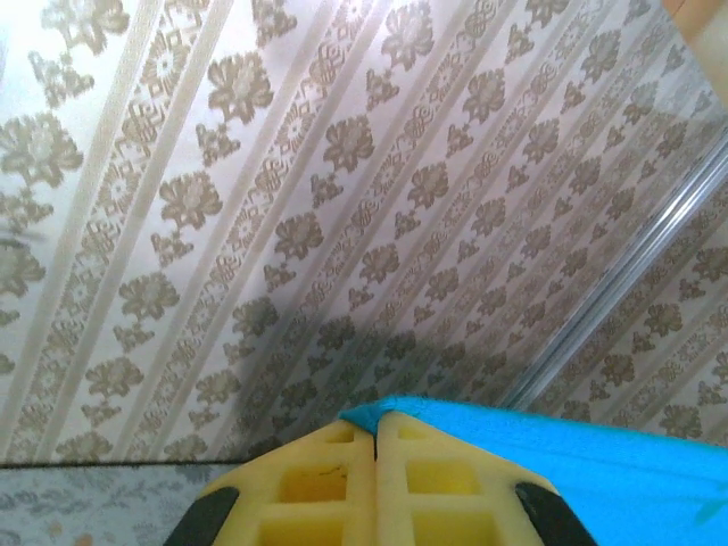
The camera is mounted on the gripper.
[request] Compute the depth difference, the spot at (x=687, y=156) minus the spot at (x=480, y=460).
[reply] 75.7 centimeters
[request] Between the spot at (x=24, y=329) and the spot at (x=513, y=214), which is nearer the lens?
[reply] the spot at (x=24, y=329)
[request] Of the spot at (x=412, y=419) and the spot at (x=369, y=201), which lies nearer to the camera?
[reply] the spot at (x=412, y=419)
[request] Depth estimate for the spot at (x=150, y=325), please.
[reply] 55.5 centimeters
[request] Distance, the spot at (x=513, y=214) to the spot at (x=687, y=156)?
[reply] 40.1 centimeters
